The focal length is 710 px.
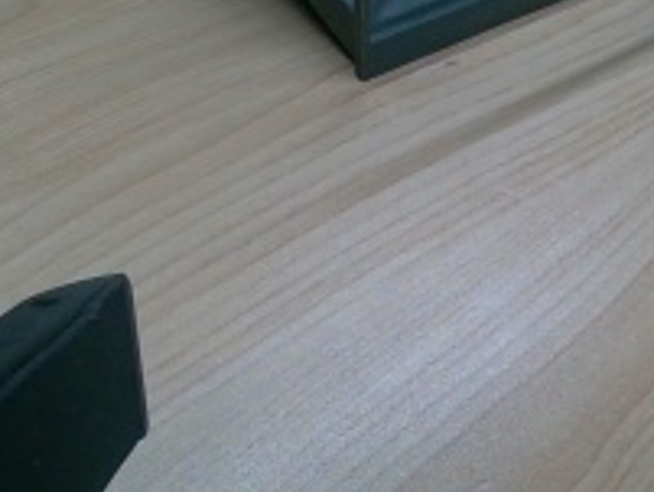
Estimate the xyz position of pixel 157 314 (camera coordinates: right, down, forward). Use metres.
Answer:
(-0.037, 0.016, 0.165)

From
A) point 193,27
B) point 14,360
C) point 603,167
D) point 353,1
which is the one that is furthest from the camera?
point 193,27

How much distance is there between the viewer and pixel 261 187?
192 mm

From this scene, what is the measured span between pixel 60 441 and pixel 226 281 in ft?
0.312

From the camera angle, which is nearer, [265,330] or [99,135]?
[265,330]

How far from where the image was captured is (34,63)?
0.232 meters

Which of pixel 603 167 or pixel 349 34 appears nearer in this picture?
pixel 603 167

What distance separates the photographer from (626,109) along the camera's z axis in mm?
215

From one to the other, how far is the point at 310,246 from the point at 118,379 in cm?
9.3

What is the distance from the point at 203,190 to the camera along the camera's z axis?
0.192 meters

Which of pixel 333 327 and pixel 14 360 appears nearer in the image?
pixel 14 360

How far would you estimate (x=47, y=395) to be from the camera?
0.074 meters

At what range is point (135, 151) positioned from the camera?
8.00 inches

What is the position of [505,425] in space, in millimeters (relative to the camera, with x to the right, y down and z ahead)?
(37, 37, 142)

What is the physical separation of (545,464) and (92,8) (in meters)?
0.211

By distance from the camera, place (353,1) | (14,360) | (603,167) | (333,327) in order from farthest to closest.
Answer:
(353,1)
(603,167)
(333,327)
(14,360)

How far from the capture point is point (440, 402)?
0.147m

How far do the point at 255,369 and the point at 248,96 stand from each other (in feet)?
0.321

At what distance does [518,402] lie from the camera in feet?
0.478

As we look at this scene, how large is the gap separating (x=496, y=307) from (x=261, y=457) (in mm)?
63

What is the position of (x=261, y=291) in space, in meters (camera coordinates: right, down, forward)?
(-0.015, 0.011, 0.168)

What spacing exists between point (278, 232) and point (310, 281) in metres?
0.018

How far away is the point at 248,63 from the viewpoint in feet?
0.760
